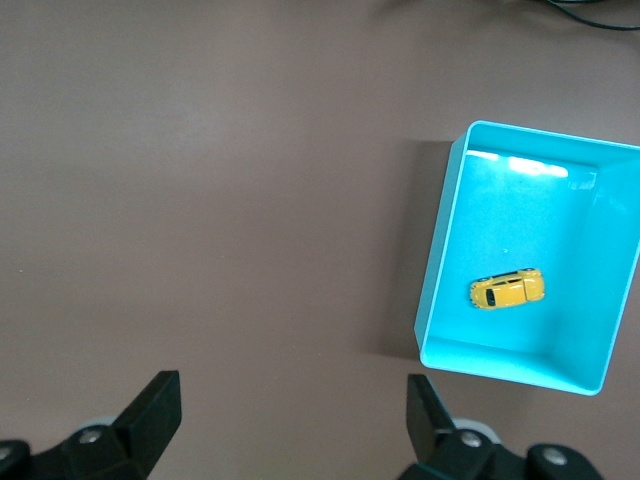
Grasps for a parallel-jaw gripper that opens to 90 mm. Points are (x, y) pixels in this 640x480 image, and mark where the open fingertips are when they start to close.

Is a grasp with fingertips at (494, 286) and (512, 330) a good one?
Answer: No

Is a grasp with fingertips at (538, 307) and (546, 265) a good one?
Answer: No

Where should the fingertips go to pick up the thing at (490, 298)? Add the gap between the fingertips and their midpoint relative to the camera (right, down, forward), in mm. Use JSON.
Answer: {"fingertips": [[500, 261], [514, 313]], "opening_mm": 84, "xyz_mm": [279, 70, 582]}

